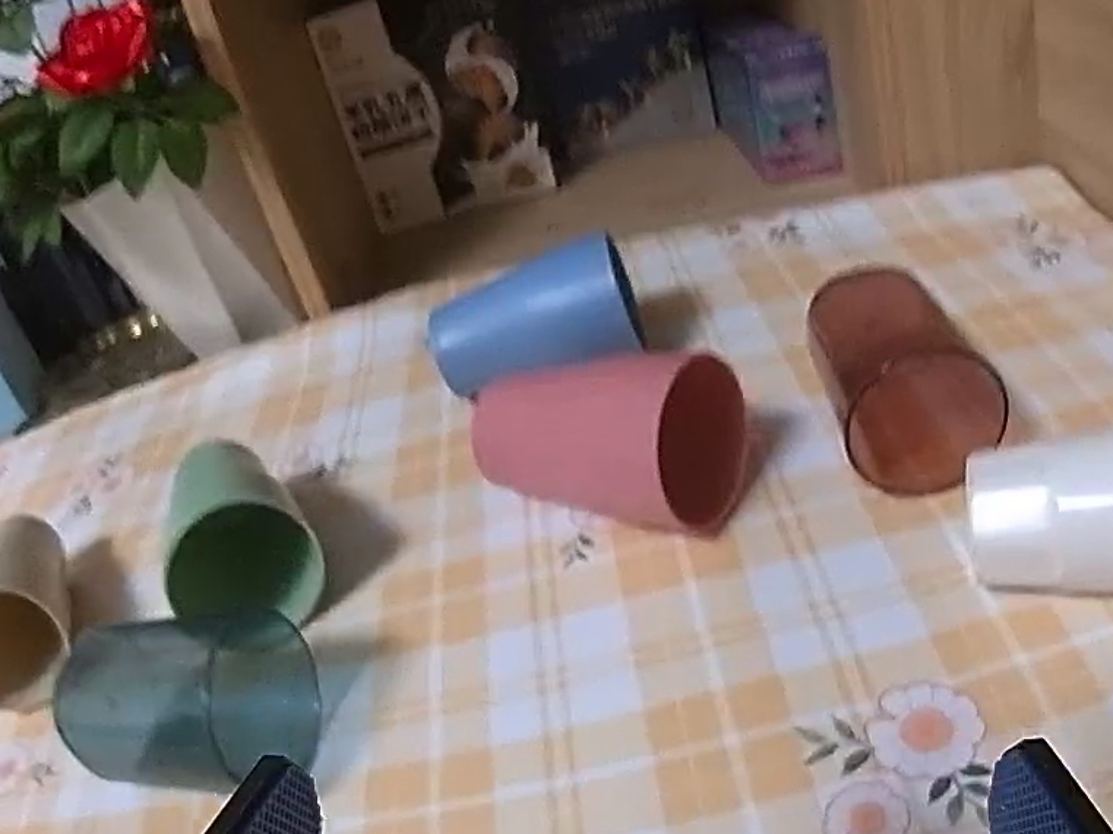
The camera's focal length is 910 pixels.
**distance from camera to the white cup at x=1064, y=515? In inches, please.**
The white cup at x=1064, y=515 sits about 11.0 inches away.

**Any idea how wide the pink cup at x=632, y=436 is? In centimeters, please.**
roughly 6.3 centimeters

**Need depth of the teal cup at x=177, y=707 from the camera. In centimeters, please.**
Estimated at 27.5 centimeters.

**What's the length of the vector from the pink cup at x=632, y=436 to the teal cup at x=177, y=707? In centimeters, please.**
I'd say 19.1 centimeters.

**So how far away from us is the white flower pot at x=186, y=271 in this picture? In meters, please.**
Around 0.587 meters.

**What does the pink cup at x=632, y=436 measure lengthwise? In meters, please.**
It's 0.119 meters long.

